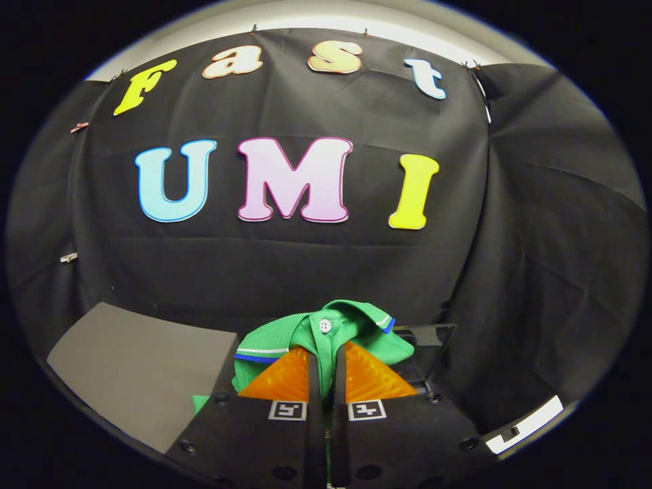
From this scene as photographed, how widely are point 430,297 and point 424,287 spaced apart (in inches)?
3.10

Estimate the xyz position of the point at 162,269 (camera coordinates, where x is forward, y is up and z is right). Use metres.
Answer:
(0.692, -0.101, -0.636)

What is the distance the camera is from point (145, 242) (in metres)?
0.649

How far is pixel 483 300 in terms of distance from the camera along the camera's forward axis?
2.304 feet

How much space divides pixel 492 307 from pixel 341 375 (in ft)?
2.848

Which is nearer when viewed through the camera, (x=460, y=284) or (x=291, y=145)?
(x=291, y=145)

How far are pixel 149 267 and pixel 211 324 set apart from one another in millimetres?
375

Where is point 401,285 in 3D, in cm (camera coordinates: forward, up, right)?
(80.7, -17.9, 29.1)

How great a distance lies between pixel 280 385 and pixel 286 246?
0.647m

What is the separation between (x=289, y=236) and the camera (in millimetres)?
708

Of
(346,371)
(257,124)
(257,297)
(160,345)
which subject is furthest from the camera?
(257,297)

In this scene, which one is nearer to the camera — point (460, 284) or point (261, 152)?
point (261, 152)

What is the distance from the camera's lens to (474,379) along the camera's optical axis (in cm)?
61.6

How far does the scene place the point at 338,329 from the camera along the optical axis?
137 mm

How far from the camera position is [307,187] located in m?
0.663

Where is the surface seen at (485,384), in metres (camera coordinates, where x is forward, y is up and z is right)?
(0.544, -0.648, 0.659)

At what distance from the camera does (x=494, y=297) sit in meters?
0.653

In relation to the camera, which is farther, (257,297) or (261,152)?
(257,297)

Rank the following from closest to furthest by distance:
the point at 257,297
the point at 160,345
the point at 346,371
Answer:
1. the point at 346,371
2. the point at 160,345
3. the point at 257,297

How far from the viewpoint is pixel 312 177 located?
2.147 feet

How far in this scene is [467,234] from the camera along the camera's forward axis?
763 mm

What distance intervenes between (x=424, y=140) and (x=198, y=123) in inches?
30.10

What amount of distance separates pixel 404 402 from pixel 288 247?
678 mm
